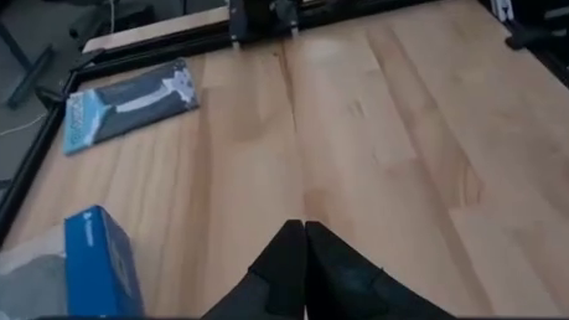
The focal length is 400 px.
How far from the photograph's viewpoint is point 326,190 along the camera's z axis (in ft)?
1.512

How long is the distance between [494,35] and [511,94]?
0.150 metres

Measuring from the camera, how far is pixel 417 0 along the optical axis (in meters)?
0.734

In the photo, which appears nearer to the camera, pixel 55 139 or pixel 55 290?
pixel 55 290

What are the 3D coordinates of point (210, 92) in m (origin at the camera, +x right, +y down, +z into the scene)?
(-0.122, -0.110, 0.659)

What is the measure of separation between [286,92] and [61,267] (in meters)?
0.387

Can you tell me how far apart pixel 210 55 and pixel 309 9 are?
207mm

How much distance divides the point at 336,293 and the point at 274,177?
421 mm

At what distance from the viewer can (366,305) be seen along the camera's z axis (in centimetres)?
6.3

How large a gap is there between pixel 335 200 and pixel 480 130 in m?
0.196

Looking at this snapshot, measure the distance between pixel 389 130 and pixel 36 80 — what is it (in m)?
3.199

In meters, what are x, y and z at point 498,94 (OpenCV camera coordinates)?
(0.275, -0.083, 0.524)

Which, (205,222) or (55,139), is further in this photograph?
(55,139)

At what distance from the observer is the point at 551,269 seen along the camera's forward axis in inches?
13.68

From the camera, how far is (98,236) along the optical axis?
385 mm

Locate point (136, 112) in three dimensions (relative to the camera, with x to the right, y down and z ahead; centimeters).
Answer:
(-24.0, -7.7, 64.7)

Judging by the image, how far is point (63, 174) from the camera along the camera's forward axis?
57.9 centimetres

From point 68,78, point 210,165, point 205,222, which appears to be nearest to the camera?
point 205,222

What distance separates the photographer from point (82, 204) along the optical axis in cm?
52.6

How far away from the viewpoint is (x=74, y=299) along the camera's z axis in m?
0.333

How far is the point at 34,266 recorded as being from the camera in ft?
1.229

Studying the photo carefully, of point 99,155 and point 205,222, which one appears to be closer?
point 205,222

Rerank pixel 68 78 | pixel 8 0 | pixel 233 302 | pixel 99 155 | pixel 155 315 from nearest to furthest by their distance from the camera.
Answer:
1. pixel 233 302
2. pixel 155 315
3. pixel 99 155
4. pixel 68 78
5. pixel 8 0
